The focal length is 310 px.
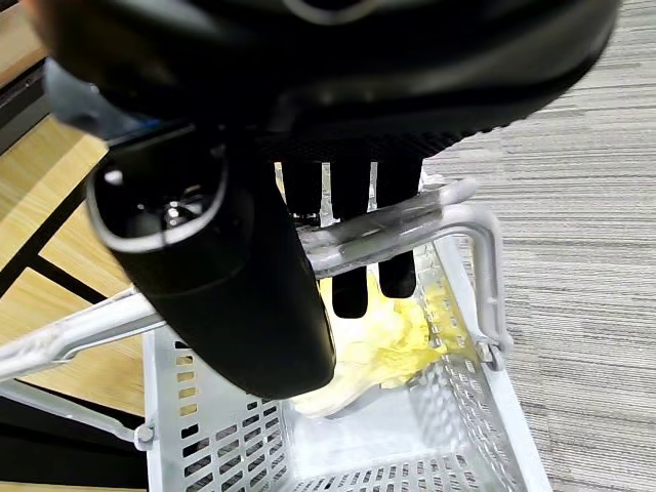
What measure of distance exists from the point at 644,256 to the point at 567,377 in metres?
0.321

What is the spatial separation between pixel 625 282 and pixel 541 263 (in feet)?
0.469

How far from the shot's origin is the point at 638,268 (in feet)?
1.997

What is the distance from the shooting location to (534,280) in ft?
2.130

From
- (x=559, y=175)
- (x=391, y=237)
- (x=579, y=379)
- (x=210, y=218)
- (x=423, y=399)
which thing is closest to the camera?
(x=210, y=218)

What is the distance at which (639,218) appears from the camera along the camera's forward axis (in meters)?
0.670

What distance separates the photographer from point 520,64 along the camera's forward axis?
0.154ft

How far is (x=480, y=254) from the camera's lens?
123mm

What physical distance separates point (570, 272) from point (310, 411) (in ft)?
2.011

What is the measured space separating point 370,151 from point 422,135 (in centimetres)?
1.3

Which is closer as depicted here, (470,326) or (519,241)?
(470,326)

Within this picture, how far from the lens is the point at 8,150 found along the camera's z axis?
305 mm

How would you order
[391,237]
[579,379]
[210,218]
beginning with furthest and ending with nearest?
[579,379], [391,237], [210,218]

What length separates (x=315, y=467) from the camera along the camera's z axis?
0.377 m

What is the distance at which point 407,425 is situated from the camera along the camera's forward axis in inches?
14.21

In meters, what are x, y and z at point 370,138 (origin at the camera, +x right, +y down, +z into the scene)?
(0.009, -0.024, 0.064)

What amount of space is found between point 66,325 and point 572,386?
2.256 feet

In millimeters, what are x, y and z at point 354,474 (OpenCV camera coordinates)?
(31, 247, 349)

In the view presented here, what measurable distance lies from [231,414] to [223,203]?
0.330 meters

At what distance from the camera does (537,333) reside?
1.927ft

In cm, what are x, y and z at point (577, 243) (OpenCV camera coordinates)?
(54.8, -2.7, 67.4)

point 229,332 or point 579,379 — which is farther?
point 579,379

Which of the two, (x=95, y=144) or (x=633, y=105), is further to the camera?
(x=633, y=105)
